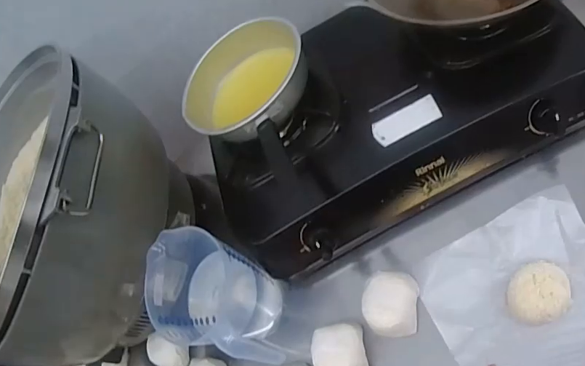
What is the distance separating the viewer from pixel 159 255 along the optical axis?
0.617 m

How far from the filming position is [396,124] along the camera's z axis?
573 mm

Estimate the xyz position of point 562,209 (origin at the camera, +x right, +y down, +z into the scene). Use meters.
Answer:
(0.341, 0.026, 0.493)

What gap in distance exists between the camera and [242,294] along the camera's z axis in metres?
0.606

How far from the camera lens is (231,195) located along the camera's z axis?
0.657 metres

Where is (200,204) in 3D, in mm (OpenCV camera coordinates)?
(-179, 34, 848)

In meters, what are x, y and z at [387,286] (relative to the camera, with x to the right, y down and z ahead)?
(0.122, 0.134, 0.558)

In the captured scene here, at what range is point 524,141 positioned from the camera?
1.764 feet

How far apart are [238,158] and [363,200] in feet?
0.665

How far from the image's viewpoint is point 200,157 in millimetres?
929

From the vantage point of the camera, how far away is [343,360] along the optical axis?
54.7cm

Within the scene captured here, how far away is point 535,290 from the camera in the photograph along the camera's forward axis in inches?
18.37

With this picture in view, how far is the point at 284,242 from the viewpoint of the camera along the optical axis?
61.5cm
